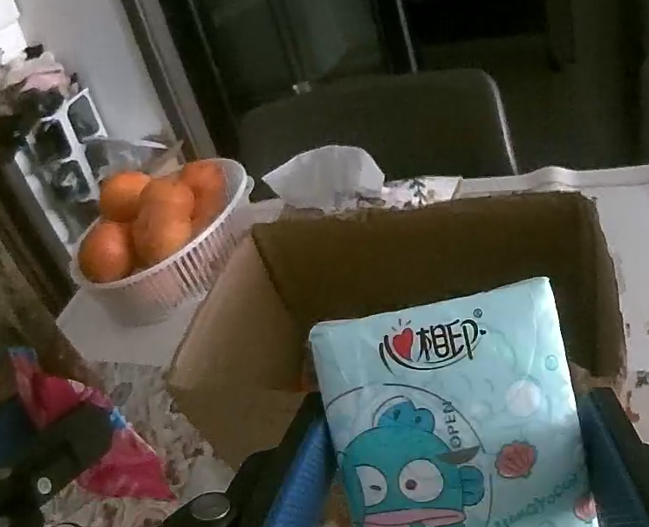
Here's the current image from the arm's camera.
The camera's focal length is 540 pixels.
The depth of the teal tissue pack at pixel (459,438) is 10 centimeters.
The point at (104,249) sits 56 centimeters from the camera.
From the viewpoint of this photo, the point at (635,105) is 140 centimeters away.
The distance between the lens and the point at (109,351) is 60 centimeters.
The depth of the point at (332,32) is 151 centimeters.
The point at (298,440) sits 10 centimeters from the camera.
